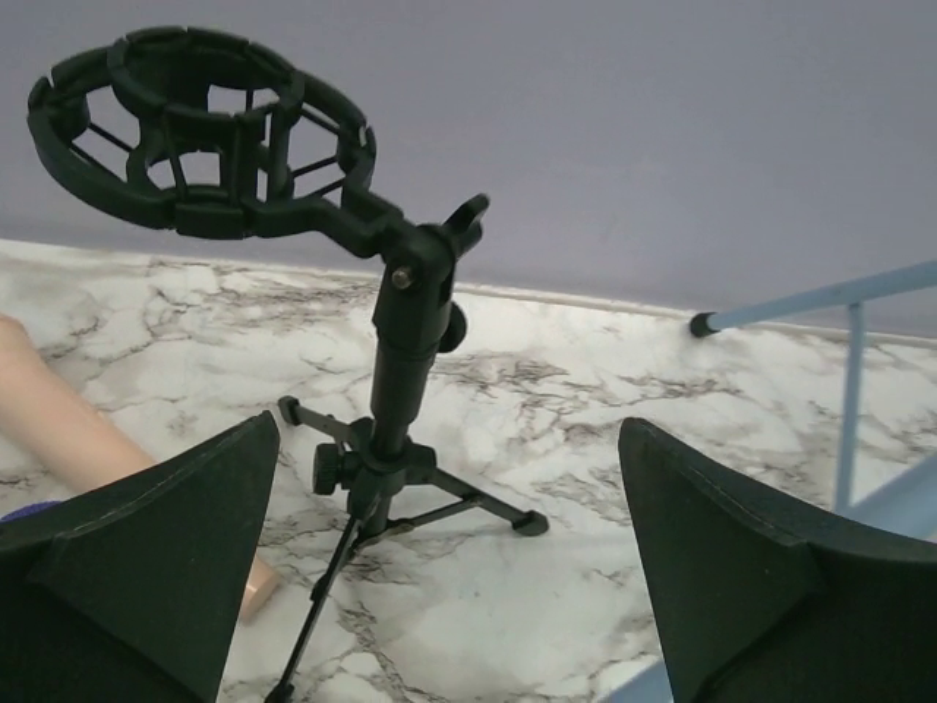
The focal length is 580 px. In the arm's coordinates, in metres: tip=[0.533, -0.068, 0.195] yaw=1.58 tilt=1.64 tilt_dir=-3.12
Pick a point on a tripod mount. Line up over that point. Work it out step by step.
Tripod mount: at (161, 72)
Going straight down, the gripper lands at: (377, 645)
Gap right in the image ≈ -0.097 m
Gap up in the image ≈ 0.090 m
Image right, in the arm's axes = (cos(yaw), sin(yaw)) = (cos(1.58), sin(1.58)) = (-0.009, 1.000)
Image up, in the arm's axes = (-sin(yaw), cos(yaw)) = (-1.000, -0.009)
Move = gap right × image right + gap up × image up = -0.097 × (-0.009, 1.000) + 0.090 × (-1.000, -0.009) = (-0.089, -0.098) m
Goal = tip + move = (0.533, -0.068) + (-0.089, -0.098) = (0.444, -0.166) m
Distance to move = √((-0.089)² + (-0.098)²) = 0.132 m
Lined up before moving (within 0.02 m)? 0.132 ≥ 0.02, so no
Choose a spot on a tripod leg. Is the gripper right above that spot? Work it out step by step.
Tripod leg: at (333, 570)
Going straight down, the gripper lands at: (377, 645)
Gap right in the image ≈ -0.026 m
Gap up in the image ≈ 0.016 m
Image right, in the arm's axes = (cos(yaw), sin(yaw)) = (cos(1.58), sin(1.58)) = (-0.009, 1.000)
Image up, in the arm's axes = (-sin(yaw), cos(yaw)) = (-1.000, -0.009)
Move = gap right × image right + gap up × image up = -0.026 × (-0.009, 1.000) + 0.016 × (-1.000, -0.009) = (-0.016, -0.026) m
Goal = tip + move = (0.533, -0.068) + (-0.016, -0.026) = (0.517, -0.094) m
Distance to move = √((-0.016)² + (-0.026)²) = 0.031 m
Lined up (within 0.02 m)? 0.031 ≥ 0.02, so no
